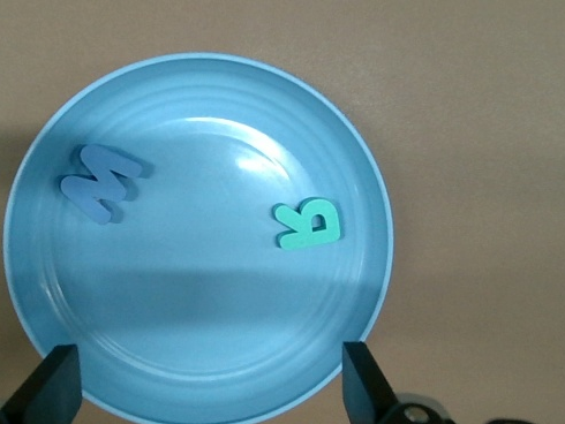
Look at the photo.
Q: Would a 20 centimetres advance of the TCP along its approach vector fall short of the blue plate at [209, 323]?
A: No
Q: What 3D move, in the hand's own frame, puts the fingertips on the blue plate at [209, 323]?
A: 0.6 centimetres left; 2.8 centimetres down; 8.5 centimetres forward
